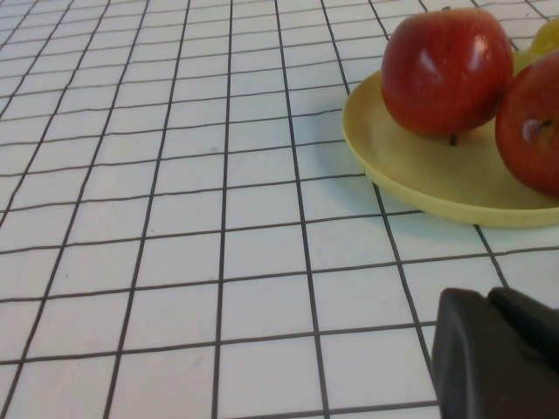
distance from the point at x=456, y=175 to the point at x=321, y=358? (Unit: mm) 150 millimeters
At what distance from the camera does the point at x=321, y=358 appear? (Unit: mm) 246 millimeters
Let me know how far beyond the point at x=258, y=284 the point at x=127, y=123 sits along the viewing direction. (Unit: mm) 137 millimeters
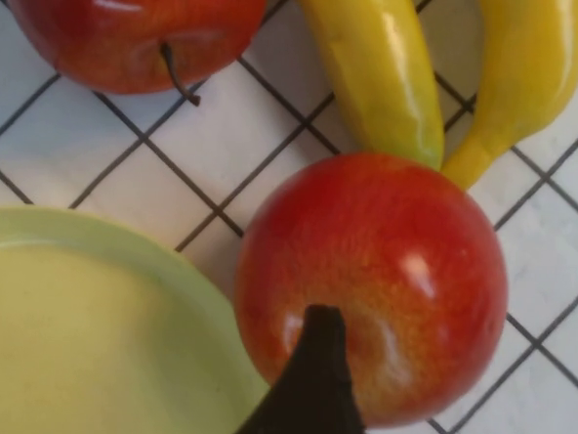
distance from the point at x=293, y=34 to the point at x=464, y=286? (Unit: mm) 122 millimeters
At what distance from the camera does the point at x=293, y=34 appear? (Unit: mm) 227 millimeters
Let me know how far beyond the point at x=424, y=325 the point at x=555, y=25 sits along the viewing direction. (Unit: mm) 44 millimeters
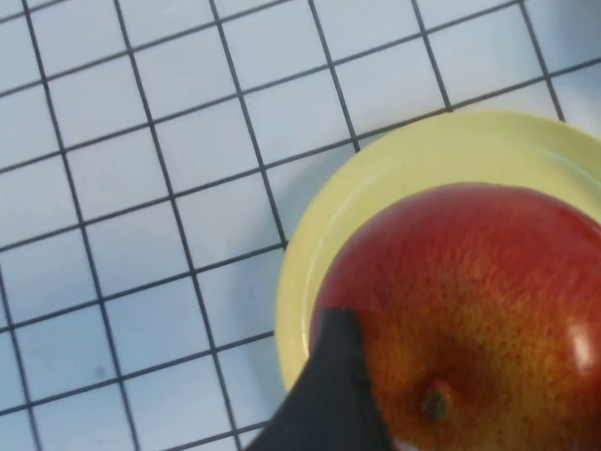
distance from the point at x=565, y=194 to the point at x=522, y=62? (Unit: mm) 67 millimeters
At what distance from the camera does the point at x=47, y=249 appear? (Unit: mm) 294 millimeters
Let me know how far beyond the point at x=335, y=371 the point at x=565, y=194 sits along the viewing direction. (Unit: mm) 174 millimeters
